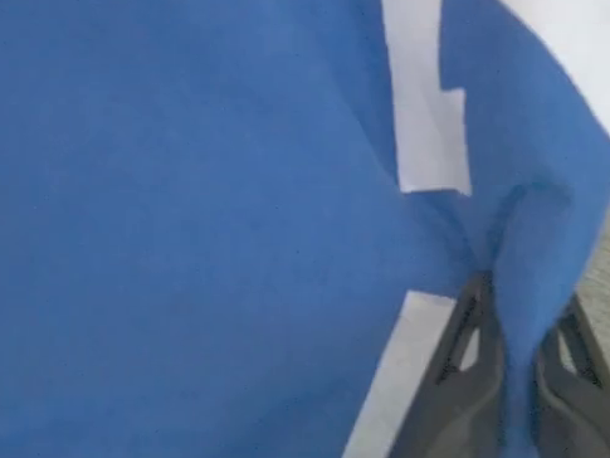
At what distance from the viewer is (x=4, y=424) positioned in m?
0.150

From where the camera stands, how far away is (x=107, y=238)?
0.466 feet

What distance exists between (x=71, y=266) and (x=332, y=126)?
61 mm

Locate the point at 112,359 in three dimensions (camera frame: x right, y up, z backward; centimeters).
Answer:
(-3.8, -2.7, -14.3)

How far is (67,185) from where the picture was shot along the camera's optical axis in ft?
0.470

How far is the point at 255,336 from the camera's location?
135mm

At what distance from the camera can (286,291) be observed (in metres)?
0.132

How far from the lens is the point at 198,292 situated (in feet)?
0.451

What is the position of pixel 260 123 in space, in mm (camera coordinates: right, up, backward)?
(-8, 21, -132)

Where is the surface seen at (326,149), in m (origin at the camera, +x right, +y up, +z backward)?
(0.005, 0.016, -0.129)

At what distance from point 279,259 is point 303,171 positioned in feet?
0.060

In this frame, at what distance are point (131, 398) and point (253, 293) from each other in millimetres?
34

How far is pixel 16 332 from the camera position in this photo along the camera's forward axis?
0.148 m

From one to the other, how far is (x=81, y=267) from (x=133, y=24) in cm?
5.0

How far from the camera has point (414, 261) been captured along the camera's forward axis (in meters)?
0.122

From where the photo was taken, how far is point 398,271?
123 mm

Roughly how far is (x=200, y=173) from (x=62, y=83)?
0.110 ft
